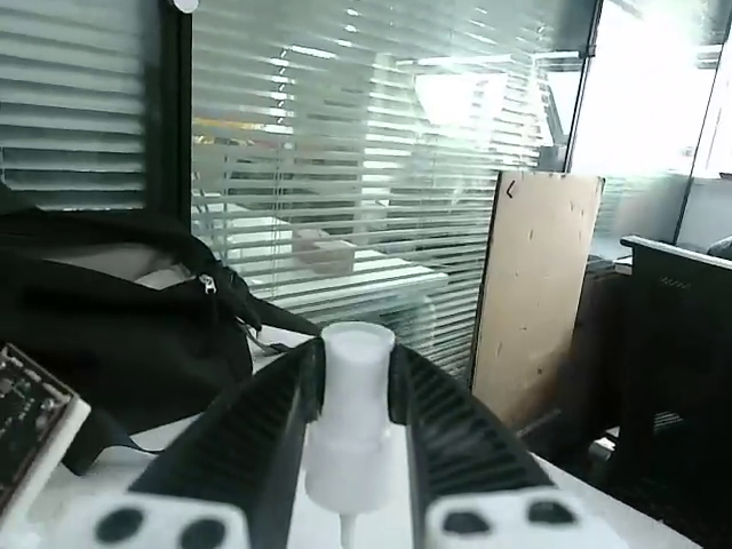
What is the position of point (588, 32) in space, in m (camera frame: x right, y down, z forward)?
(0.489, -0.503, 1.114)

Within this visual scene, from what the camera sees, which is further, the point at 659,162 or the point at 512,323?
the point at 659,162

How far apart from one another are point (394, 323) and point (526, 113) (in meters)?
0.502

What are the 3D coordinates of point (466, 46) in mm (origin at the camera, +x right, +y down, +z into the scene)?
(185, -383, 901)

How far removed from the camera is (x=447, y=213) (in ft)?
3.286

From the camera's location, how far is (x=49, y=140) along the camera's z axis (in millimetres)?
521

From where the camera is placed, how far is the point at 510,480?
85 mm

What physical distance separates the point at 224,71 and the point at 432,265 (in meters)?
0.537

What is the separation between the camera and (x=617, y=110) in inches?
49.36

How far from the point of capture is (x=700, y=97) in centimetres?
151.9

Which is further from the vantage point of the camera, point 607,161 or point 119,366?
point 607,161

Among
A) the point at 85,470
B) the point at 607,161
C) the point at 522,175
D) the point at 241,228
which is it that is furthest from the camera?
the point at 607,161

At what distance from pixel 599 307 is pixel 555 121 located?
1.690 feet

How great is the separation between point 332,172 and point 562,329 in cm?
73.1

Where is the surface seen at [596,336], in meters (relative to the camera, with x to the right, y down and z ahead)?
(0.622, 0.180, 1.369)

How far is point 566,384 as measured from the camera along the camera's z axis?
51.14 inches

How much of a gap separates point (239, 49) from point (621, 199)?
112.3 cm

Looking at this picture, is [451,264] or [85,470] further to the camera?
[451,264]

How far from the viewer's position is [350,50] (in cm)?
75.9

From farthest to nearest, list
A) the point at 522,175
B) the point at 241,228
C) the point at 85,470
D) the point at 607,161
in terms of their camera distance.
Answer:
the point at 607,161 → the point at 522,175 → the point at 241,228 → the point at 85,470

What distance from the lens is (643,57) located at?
49.68 inches

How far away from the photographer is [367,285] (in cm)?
92.0

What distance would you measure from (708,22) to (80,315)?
1.710 meters
